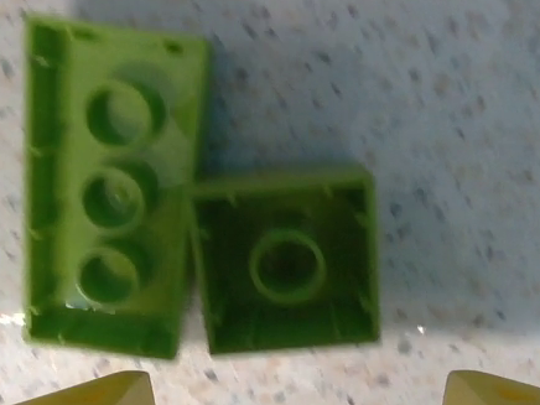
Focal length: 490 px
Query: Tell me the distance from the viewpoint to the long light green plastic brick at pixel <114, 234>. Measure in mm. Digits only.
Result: 100
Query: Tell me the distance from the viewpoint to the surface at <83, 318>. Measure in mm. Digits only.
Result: 104
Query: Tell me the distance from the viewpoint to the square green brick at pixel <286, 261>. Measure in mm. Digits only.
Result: 93
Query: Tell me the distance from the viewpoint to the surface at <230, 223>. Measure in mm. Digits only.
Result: 92
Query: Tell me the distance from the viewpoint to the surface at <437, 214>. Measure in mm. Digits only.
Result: 105
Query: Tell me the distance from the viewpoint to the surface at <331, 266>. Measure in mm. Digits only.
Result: 94
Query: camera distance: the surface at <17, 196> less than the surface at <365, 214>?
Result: no
